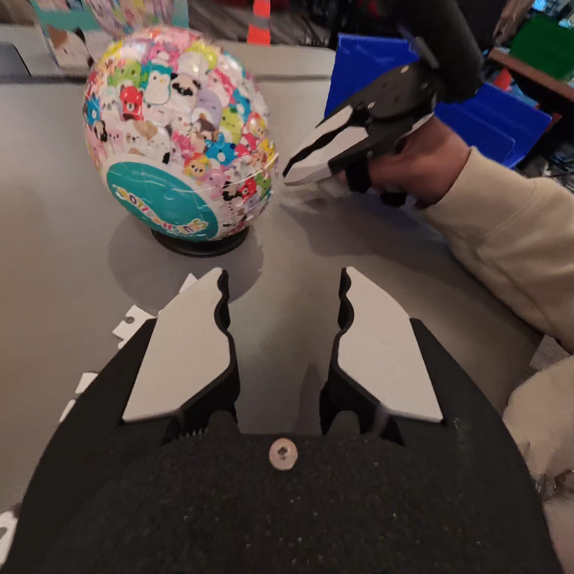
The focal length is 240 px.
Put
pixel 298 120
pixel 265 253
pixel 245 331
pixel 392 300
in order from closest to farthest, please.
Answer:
pixel 392 300
pixel 245 331
pixel 265 253
pixel 298 120

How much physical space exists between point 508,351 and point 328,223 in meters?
0.221

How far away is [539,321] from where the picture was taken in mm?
249

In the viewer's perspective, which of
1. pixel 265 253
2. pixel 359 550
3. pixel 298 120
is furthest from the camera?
pixel 298 120

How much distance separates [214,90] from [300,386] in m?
0.190

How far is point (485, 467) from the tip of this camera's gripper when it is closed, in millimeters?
113

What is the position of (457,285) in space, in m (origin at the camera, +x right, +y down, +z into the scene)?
(0.191, -0.002, 0.271)

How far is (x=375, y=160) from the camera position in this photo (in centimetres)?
23.1

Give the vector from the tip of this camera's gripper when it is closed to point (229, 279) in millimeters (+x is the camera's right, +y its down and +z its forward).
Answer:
(-49, 3, 68)

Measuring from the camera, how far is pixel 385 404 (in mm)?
62

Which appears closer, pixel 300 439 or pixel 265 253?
pixel 300 439

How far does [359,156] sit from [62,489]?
25.1 cm

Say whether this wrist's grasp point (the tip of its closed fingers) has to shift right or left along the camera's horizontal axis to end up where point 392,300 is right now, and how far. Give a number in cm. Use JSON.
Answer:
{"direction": "right", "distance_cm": 4.5}

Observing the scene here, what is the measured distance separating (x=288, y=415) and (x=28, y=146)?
0.353 meters

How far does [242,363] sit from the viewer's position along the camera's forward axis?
175 mm

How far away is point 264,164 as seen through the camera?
159mm

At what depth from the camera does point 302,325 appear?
20.3 cm

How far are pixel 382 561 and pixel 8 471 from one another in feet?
0.609

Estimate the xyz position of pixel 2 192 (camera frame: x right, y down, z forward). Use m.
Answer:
(-0.244, -0.081, 0.207)

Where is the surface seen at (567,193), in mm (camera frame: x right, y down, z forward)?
(246, -81, 211)

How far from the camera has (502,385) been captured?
213mm

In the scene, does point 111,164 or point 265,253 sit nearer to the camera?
point 111,164

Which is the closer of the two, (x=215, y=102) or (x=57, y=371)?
(x=215, y=102)

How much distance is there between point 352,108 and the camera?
9.37 inches

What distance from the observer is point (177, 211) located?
148mm

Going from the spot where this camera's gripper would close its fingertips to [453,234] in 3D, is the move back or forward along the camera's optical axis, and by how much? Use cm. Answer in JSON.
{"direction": "forward", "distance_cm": 12.0}

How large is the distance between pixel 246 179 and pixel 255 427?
0.158 metres
